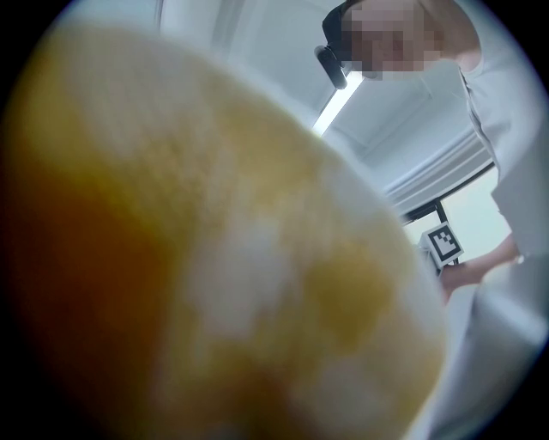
1. In terms of depth, which comes first from the camera: pixel [312, 115] or pixel [346, 138]?
pixel [312, 115]
2. Pixel [376, 146] closer than pixel [375, 123]? True or false?
false
3. Distance between pixel [375, 123] and pixel [312, 115] please
~1.33 m
